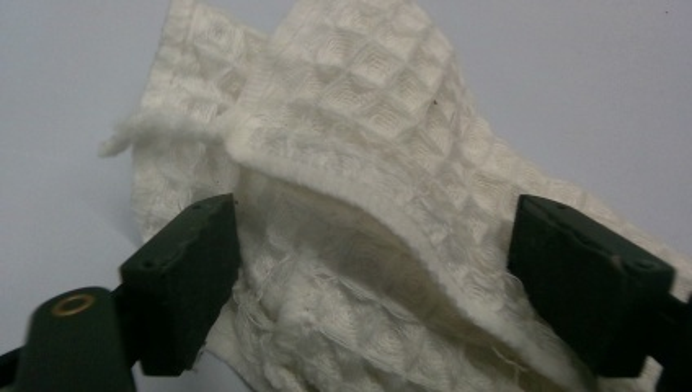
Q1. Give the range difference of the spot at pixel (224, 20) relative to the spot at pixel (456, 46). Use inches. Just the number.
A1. -2.8

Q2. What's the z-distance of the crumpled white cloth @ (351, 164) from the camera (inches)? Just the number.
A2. 2.9

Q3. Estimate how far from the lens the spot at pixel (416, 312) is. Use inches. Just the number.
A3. 3.1

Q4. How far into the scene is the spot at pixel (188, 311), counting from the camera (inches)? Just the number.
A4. 2.6

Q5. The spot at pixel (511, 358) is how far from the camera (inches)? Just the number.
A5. 3.2

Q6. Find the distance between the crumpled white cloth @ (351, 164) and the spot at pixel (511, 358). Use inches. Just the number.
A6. 2.3

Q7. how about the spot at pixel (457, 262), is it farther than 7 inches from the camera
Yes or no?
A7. No

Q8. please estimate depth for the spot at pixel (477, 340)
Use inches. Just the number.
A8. 3.2

